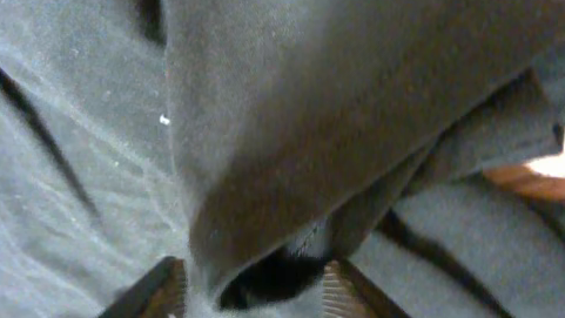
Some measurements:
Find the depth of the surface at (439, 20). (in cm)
8.9

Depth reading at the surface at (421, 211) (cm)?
11.1

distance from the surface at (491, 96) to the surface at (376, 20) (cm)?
3.2

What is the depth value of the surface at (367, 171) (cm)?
9.2

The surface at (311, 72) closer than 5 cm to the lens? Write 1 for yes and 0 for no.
0

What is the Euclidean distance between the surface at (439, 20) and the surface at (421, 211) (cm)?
5.2

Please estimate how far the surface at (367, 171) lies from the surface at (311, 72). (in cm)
3.0

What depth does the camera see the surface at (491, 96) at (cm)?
8.8

